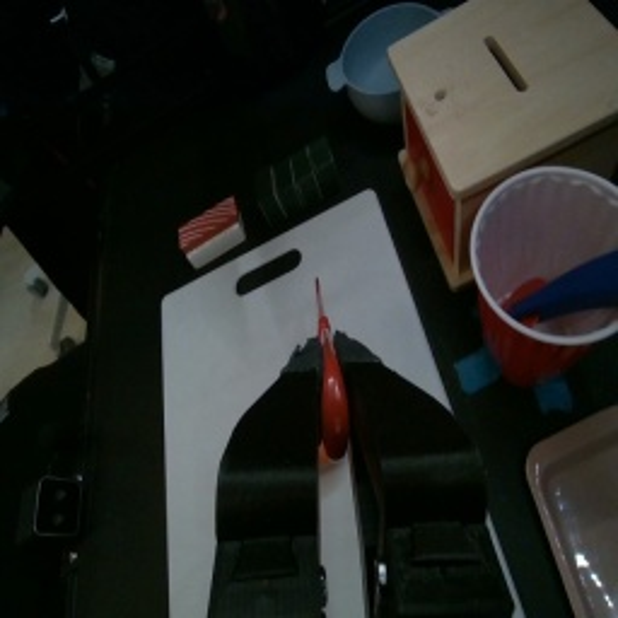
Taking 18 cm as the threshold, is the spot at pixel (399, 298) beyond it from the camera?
Yes
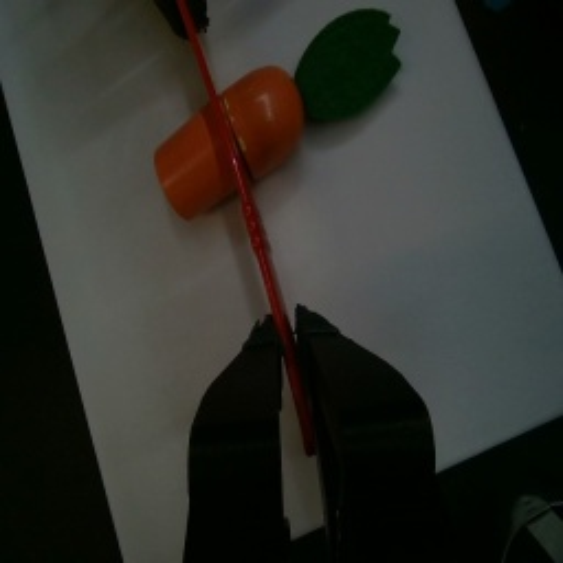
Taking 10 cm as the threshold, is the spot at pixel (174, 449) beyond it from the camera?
Yes
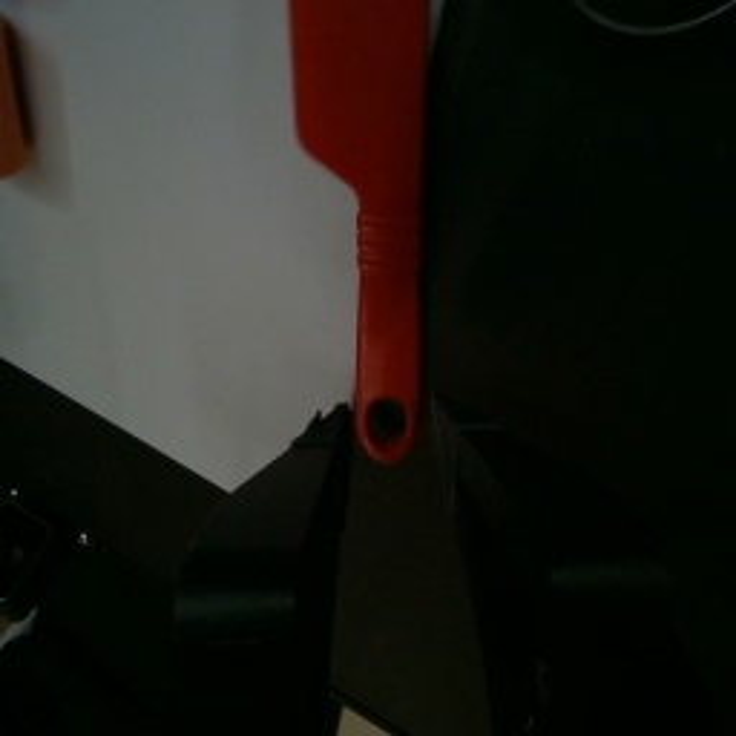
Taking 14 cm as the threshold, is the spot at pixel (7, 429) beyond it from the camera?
Yes
